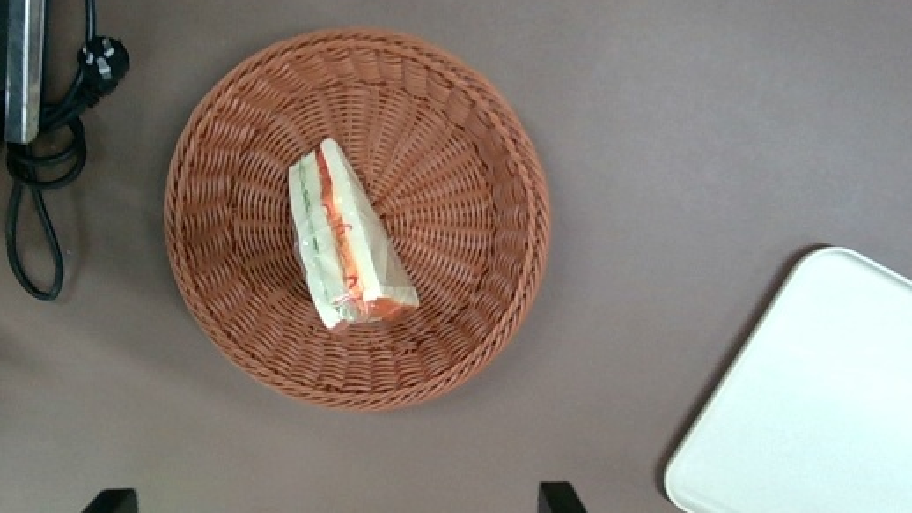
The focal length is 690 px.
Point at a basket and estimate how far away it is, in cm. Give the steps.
Pixel: (458, 120)
Opposite edges: (164, 219), (550, 219)
Span in the image = 550 − 164 = 386 px
Physical span ≈ 29.4 cm
Distance = focal length × physical span / span in the image = 690 × 29.4 / 386 = 52.6 cm
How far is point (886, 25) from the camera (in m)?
0.521
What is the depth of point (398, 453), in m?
0.622
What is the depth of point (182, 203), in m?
0.521
